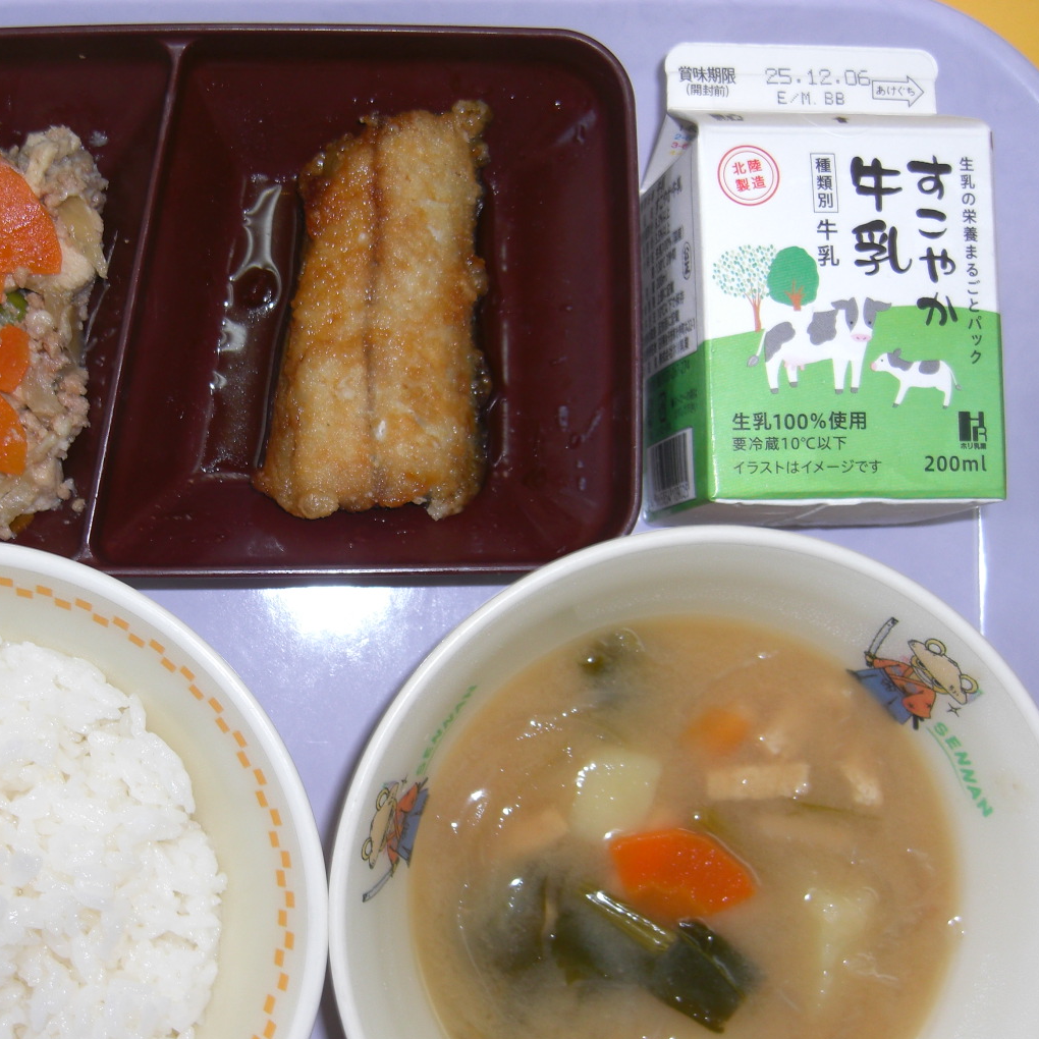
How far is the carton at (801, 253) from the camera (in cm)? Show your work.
Edges: (823, 46), (823, 521)
Actual size ≈ 10.0 cm
Size in the image = 521 − 46 = 475 px
Focal length ≈ 1790 px
Depth = focal length × actual size / size in the image = 1790 × 10.0 / 475 = 37.7 cm
